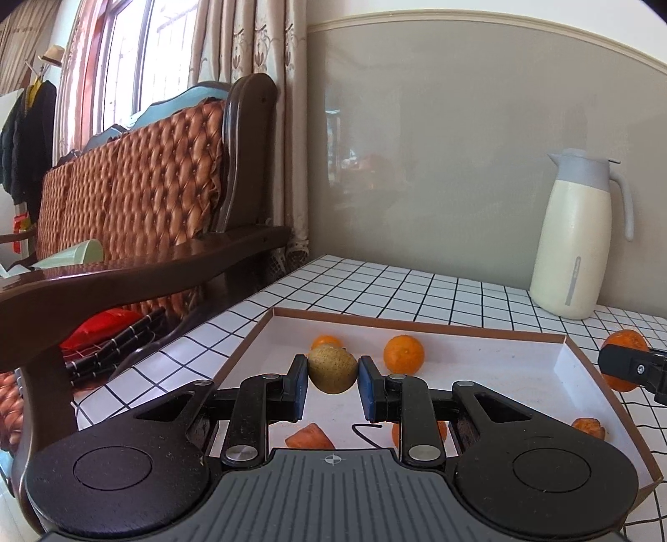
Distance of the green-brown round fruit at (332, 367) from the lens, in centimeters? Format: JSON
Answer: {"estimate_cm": 13.6}
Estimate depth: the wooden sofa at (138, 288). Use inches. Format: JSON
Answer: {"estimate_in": 13.2}
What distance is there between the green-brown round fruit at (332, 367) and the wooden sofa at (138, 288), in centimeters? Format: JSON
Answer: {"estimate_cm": 31.7}
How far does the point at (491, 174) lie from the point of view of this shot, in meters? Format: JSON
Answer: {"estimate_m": 0.510}
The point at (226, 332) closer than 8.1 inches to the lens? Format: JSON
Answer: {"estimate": false}
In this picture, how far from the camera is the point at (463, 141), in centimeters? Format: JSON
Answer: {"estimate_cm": 51.3}
